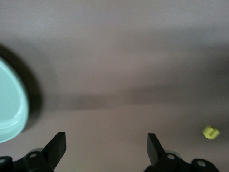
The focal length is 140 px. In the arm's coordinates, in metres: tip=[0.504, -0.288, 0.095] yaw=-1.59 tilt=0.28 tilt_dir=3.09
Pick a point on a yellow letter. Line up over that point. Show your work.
Yellow letter: at (211, 132)
Going straight down, the gripper lands at: (110, 101)
Gap right in the image ≈ 0.201 m
Gap up in the image ≈ -0.071 m
Image right, in the arm's axes = (cos(yaw), sin(yaw)) = (cos(-1.59), sin(-1.59)) = (-0.019, -1.000)
Image up, in the arm's axes = (-sin(yaw), cos(yaw)) = (1.000, -0.019)
Move = gap right × image right + gap up × image up = 0.201 × (-0.019, -1.000) + (-0.071) × (1.000, -0.019) = (-0.075, -0.200) m
Target = tip + move = (0.504, -0.288) + (-0.075, -0.200) = (0.429, -0.488) m
Distance to move = √((-0.075)² + (-0.200)²) = 0.214 m
Lined up before the move (within 0.02 m)? 0.214 ≥ 0.02, so no
